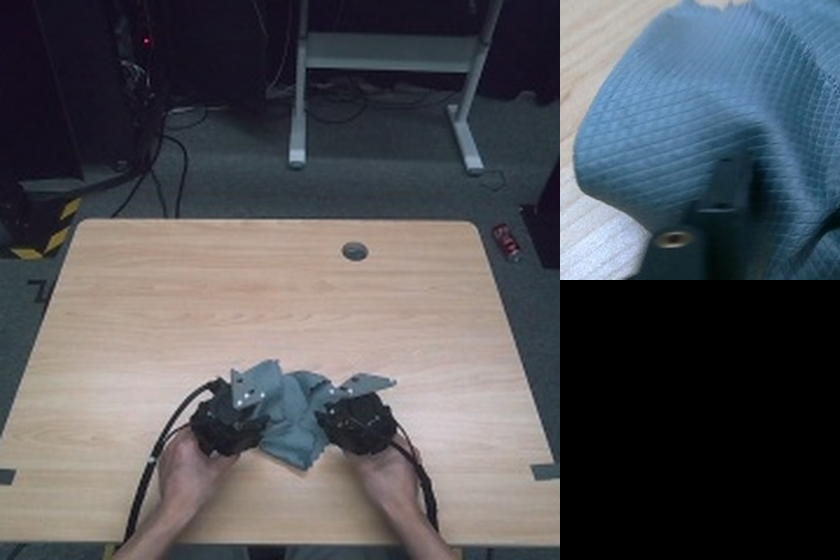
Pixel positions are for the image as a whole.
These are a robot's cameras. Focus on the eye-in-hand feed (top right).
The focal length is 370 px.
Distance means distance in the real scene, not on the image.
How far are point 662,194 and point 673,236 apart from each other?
0.02 meters

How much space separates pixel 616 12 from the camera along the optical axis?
17.7 cm

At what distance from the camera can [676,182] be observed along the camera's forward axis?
8.9 centimetres

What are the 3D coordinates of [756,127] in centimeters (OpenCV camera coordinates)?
(1.4, -0.3, 8.8)

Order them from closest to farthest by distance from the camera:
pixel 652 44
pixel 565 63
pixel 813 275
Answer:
pixel 813 275 → pixel 652 44 → pixel 565 63

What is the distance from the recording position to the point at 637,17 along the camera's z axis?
173 mm

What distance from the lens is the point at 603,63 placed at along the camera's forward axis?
165mm

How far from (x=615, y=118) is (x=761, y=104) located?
3.5 centimetres

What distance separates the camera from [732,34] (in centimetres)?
10.5

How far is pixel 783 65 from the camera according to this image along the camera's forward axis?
0.324ft

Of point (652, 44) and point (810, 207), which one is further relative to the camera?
point (652, 44)

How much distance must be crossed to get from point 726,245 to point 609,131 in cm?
3.9

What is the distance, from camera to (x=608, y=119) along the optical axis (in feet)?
0.30

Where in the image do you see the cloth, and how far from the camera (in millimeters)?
(744, 67), 97 millimeters

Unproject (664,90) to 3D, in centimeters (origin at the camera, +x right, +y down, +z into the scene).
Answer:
(-0.8, -1.2, 9.3)

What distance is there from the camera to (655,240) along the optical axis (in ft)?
0.23

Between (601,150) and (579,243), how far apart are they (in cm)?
5.6

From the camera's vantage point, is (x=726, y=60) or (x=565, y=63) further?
(x=565, y=63)
